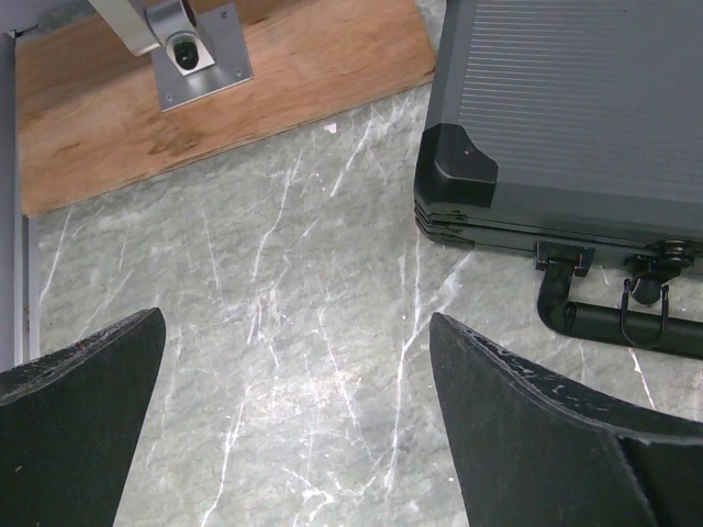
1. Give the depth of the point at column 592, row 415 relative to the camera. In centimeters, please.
7.5 centimeters
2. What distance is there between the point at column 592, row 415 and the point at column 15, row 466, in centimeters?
9.2 centimeters
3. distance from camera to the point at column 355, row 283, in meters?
0.405 meters
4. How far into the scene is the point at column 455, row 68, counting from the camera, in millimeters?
328 millimeters
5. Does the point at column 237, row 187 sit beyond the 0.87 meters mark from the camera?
no
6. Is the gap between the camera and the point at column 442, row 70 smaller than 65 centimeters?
yes
